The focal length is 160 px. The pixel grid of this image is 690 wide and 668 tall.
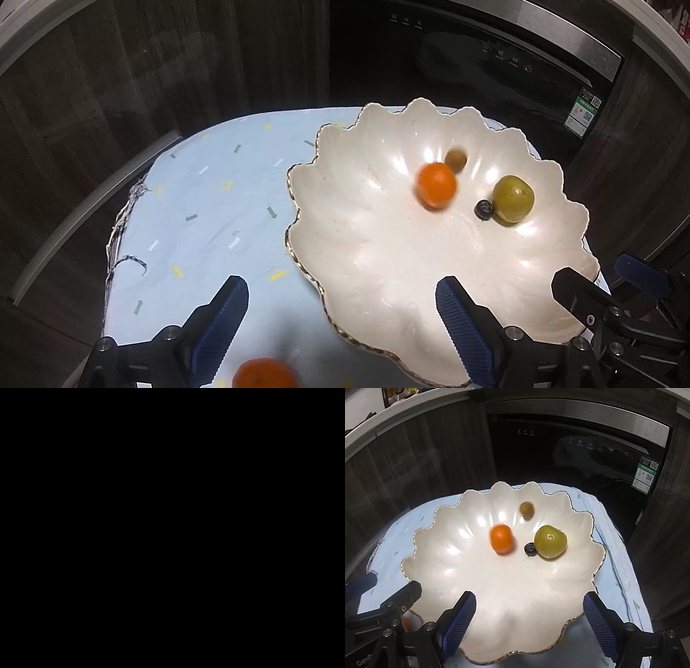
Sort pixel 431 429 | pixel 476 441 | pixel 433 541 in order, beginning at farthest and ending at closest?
pixel 476 441 > pixel 431 429 > pixel 433 541

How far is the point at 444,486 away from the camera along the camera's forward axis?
60.6 centimetres

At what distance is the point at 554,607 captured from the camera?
183 millimetres

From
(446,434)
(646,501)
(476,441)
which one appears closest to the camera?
(646,501)

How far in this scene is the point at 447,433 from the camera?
0.494 metres

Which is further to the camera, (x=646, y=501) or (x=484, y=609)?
(x=646, y=501)

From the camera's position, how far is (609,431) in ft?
0.895

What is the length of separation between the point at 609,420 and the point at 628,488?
16.6 centimetres

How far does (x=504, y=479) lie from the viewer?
698mm

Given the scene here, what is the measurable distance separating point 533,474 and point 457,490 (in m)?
0.332

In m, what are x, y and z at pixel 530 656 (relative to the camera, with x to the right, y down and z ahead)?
(0.014, 0.156, 0.154)

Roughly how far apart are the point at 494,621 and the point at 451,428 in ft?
2.049

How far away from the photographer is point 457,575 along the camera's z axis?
24.7cm

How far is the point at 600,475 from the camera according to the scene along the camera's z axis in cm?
36.0

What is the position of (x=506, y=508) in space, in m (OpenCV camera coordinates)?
(-0.020, -0.037, 0.303)

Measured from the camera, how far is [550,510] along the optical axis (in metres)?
0.270

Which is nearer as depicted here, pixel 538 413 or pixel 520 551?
pixel 520 551

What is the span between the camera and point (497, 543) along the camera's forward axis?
0.795 ft

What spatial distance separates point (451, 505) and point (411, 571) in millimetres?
227

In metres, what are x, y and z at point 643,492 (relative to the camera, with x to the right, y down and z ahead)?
(0.282, -0.092, 0.284)

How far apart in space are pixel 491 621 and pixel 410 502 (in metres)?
0.555

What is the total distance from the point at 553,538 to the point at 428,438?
1.809ft

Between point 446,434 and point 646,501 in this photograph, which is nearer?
point 646,501
